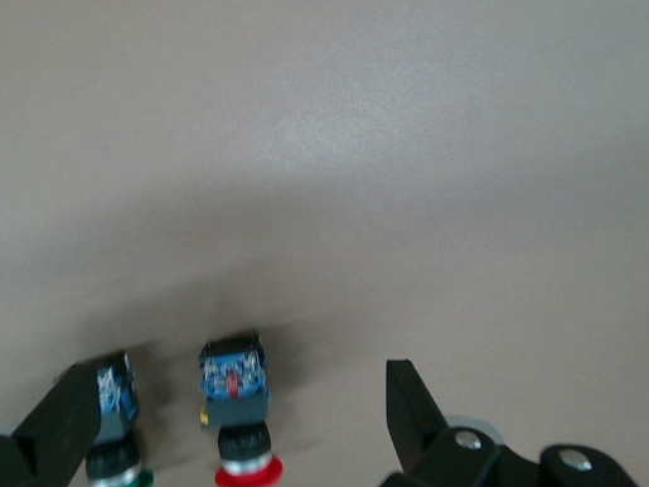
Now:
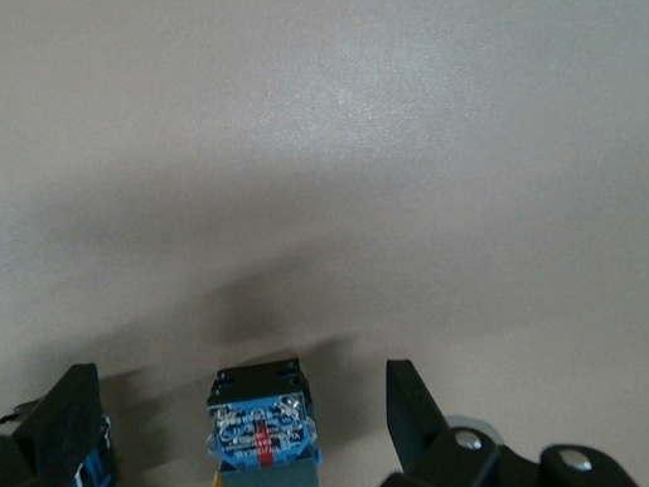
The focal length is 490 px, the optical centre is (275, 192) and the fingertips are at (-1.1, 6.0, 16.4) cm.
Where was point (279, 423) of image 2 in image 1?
[242, 371]
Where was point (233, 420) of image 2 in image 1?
[214, 370]
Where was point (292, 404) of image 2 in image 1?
[251, 359]
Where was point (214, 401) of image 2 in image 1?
[203, 357]
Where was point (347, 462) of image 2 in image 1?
[290, 402]
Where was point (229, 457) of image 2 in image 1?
[211, 393]
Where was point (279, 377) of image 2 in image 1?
[244, 345]
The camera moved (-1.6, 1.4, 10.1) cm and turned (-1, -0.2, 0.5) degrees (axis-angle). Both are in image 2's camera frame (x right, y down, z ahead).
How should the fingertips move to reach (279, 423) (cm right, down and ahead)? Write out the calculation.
Match in image 1: (242, 371)
Lens distortion: small
Without the rotation = (242, 371) rotated by (1, 0.2, -0.5) degrees = (245, 362)
Shift in y = 362 − 423 = -61 px
Pixels from centre = 362 − 192 = 170 px
Depth = (focal length × move down − pixels from centre × move ahead) / shift = (490 × 1.4 − 170 × 10.1) / (-61) = (686 − 1717) / (-61) = -1031 / (-61) = 16.9 cm
Right of the camera = (x − centre x) × depth / focal length = (279 − 275) × 16.9 / 490 = 0.1 cm
Down from the camera = (y − centre y) × depth / focal length = (423 − 192) × 16.9 / 490 = 8.0 cm
Offset = (right, down, depth) − fingertips = (0.1, 8.0, 16.9) − (-1.1, 6.0, 16.4) = (1.2, 2.0, 0.5) cm
If I closed now, would that point be between the fingertips? no
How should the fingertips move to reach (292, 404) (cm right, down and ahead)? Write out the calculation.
Match in image 1: (251, 359)
Lens distortion: small
Without the rotation = (251, 359) rotated by (1, 0.2, -0.5) degrees = (254, 350)
Shift in y = 350 − 404 = -54 px
Pixels from centre = 350 − 192 = 158 px
Depth = (focal length × move down − pixels from centre × move ahead) / shift = (490 × 1.4 − 158 × 10.1) / (-54) = (686 − 1595.8) / (-54) = -909.8 / (-54) = 16.8 cm
Right of the camera = (x − centre x) × depth / focal length = (292 − 275) × 16.8 / 490 = 0.6 cm
Down from the camera = (y − centre y) × depth / focal length = (404 − 192) × 16.8 / 490 = 7.3 cm
Offset = (right, down, depth) − fingertips = (0.6, 7.3, 16.8) − (-1.1, 6.0, 16.4) = (1.7, 1.3, 0.4) cm
If I closed now, would that point be between the fingertips? maybe
